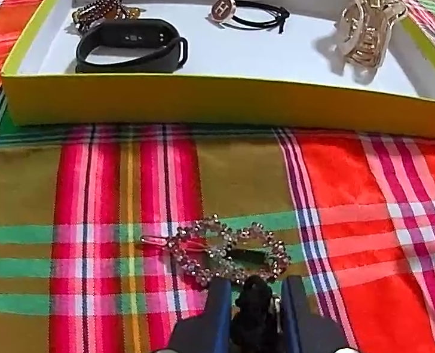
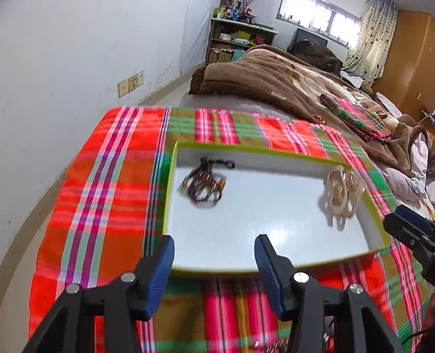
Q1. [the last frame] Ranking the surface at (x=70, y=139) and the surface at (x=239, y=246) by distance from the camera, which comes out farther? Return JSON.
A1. {"answer": "surface at (x=70, y=139)"}

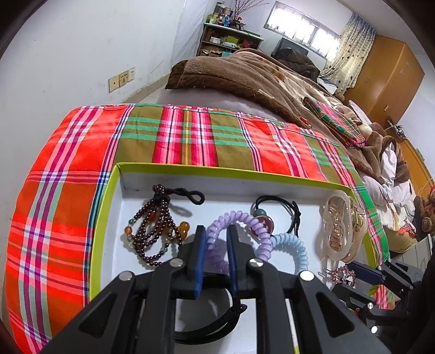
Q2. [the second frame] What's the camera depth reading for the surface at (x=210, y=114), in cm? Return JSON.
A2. {"answer_cm": 33.7}

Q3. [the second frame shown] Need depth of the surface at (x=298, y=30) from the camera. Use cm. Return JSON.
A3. {"answer_cm": 177.5}

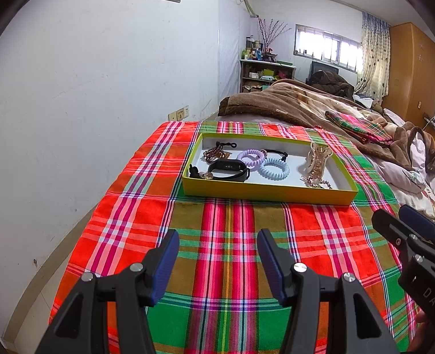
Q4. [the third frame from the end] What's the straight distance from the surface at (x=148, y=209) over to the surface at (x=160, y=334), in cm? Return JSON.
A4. {"answer_cm": 12.5}

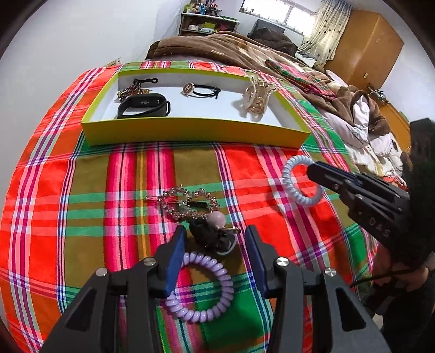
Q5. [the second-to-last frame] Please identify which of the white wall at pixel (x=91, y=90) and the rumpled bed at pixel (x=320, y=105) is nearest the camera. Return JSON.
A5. {"answer": "white wall"}

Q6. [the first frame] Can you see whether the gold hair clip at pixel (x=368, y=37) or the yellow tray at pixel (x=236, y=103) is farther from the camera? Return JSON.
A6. {"answer": "gold hair clip"}

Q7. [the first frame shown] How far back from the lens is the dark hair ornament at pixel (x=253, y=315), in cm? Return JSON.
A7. {"answer_cm": 11.5}

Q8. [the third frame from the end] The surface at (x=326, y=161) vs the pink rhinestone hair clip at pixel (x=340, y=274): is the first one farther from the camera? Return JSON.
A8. {"answer": true}

